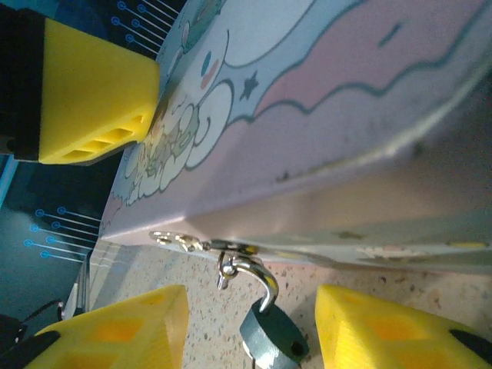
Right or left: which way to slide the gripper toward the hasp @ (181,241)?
left
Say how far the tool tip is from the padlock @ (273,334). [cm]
approximately 2.2 cm
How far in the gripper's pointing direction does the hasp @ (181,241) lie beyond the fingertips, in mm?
approximately 6 mm
